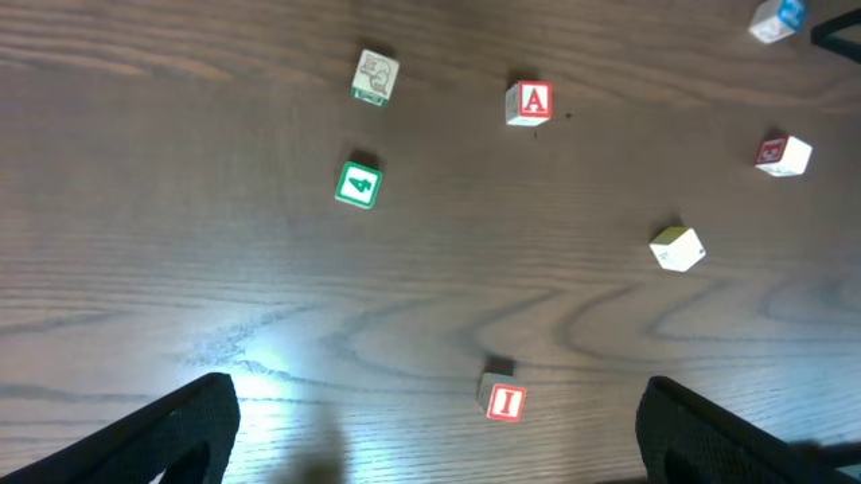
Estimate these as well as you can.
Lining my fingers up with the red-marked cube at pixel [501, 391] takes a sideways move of 5.8 centimeters to the right.
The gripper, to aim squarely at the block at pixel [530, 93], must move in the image up.
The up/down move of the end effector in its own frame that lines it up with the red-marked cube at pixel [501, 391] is 20.6 centimeters down.
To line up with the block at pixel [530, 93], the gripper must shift right.
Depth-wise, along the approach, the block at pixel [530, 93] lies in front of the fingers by 31.1 centimeters.
